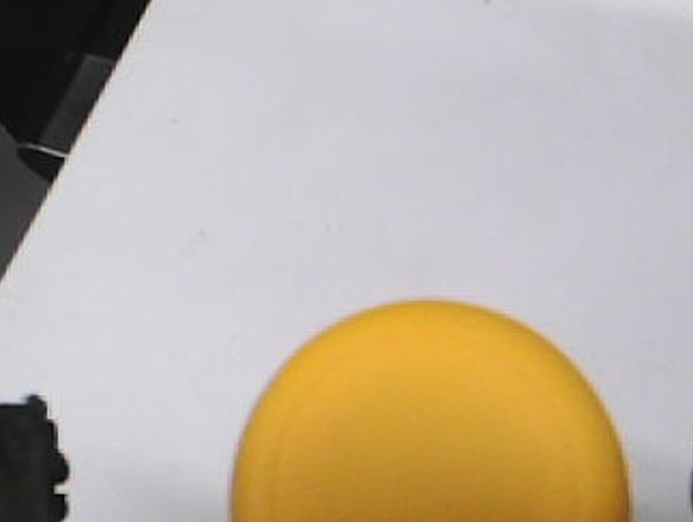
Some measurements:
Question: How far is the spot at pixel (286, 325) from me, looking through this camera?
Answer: 0.189 metres

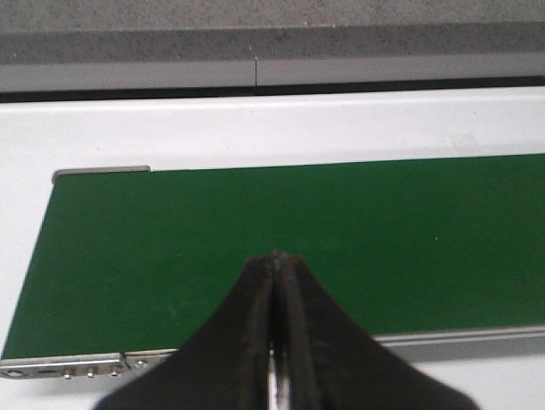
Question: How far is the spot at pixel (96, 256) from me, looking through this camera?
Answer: 0.320 metres

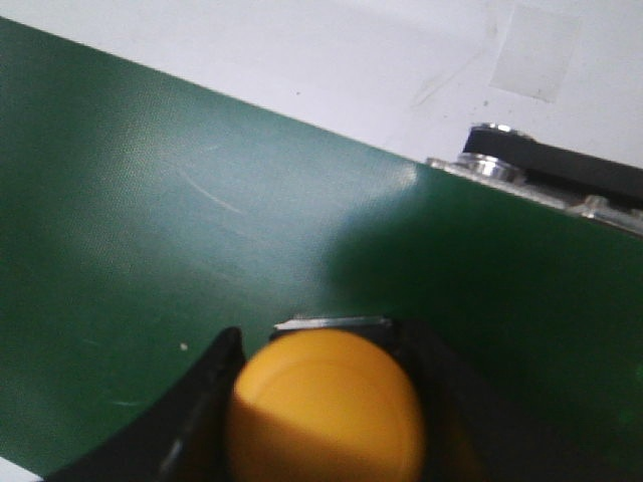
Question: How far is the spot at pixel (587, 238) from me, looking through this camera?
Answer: 0.154 metres

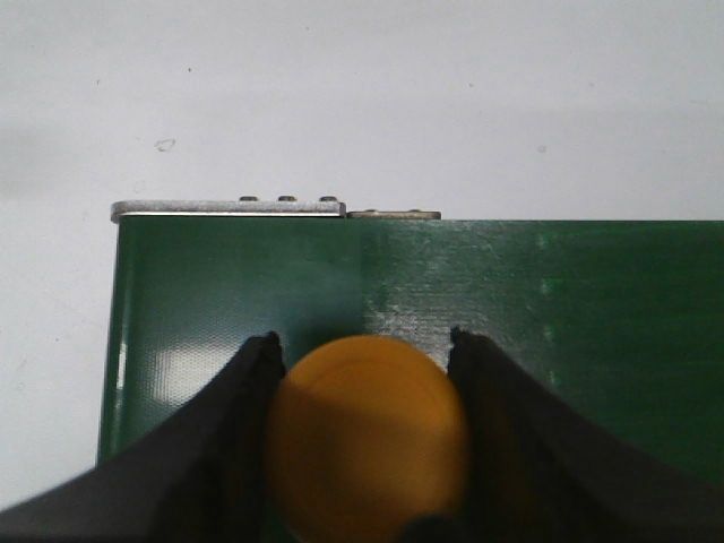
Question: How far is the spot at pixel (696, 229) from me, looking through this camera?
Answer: 0.191 metres

